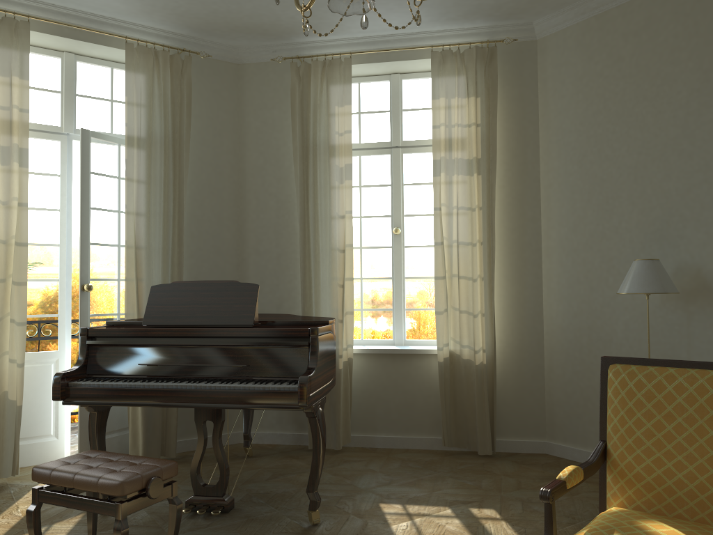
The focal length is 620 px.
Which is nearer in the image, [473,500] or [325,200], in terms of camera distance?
[473,500]

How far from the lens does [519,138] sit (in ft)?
17.3

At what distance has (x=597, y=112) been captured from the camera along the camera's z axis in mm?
4792

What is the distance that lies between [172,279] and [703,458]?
13.5 ft

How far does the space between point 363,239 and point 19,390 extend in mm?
3064

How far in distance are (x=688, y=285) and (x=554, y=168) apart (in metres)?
1.45

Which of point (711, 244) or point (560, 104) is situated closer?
point (711, 244)

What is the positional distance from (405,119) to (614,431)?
3998 millimetres

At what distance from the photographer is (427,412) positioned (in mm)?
5326

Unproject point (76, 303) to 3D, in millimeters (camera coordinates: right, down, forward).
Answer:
(-5285, 676, 11644)

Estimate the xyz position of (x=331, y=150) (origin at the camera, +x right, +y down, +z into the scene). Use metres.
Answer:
(-0.22, -1.02, 5.38)

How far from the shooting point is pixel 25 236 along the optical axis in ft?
14.9

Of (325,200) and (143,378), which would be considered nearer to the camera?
(143,378)

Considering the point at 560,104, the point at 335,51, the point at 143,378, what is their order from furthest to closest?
the point at 335,51 → the point at 560,104 → the point at 143,378

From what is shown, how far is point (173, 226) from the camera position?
517 centimetres

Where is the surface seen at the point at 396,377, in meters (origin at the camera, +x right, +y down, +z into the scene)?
(0.35, 0.96, 5.38)

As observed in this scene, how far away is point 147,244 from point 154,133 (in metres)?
0.93

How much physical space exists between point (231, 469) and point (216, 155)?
2722 millimetres

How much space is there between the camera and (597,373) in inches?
188

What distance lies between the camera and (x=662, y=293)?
392 centimetres

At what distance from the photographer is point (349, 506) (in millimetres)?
3921

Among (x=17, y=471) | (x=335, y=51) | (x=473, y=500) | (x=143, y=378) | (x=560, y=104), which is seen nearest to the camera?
(x=143, y=378)

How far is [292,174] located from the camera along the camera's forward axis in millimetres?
5622
